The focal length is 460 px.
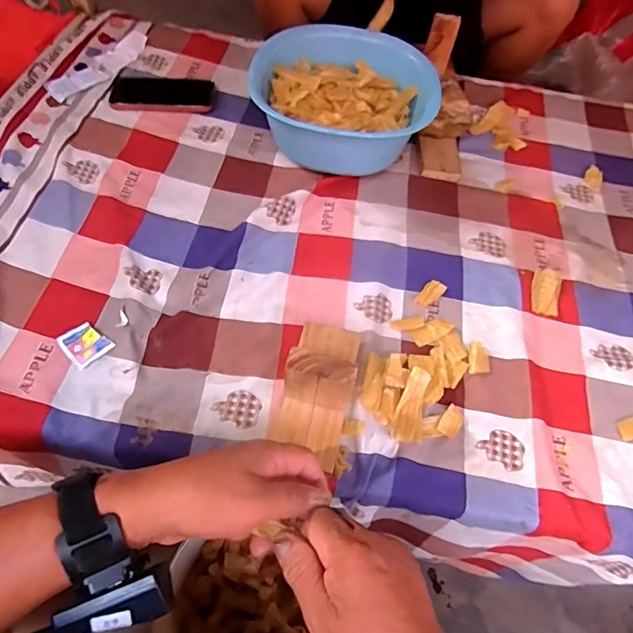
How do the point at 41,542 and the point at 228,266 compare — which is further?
the point at 228,266

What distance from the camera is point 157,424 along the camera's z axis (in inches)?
19.01

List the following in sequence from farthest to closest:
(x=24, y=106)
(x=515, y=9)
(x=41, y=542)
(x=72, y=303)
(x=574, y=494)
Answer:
(x=515, y=9) → (x=24, y=106) → (x=72, y=303) → (x=574, y=494) → (x=41, y=542)

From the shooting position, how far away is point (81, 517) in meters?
0.28

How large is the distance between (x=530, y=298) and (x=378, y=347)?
0.22 metres

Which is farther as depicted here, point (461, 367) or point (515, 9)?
point (515, 9)

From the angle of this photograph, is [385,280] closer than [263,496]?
No

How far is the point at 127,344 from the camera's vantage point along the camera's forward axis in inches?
20.47

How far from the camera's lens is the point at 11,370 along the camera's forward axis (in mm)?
500

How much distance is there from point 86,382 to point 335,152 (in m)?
0.45

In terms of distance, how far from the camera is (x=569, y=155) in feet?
2.45

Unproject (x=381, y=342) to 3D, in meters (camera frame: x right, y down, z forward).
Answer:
(0.077, 0.030, 0.545)

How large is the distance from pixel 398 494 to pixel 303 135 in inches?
19.21

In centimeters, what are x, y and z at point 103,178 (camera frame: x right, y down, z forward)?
(-30.3, -19.7, 65.5)

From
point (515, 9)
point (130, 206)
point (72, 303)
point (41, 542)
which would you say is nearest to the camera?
point (41, 542)

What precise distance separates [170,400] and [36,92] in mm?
571

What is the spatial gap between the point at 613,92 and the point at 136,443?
46.70 inches

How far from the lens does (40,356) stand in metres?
0.51

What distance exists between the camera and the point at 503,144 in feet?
2.45

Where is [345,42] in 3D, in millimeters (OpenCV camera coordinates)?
(45, -418, 701)

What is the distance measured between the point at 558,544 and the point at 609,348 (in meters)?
0.24

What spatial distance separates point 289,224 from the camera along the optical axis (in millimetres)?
640

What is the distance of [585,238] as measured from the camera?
2.156 feet
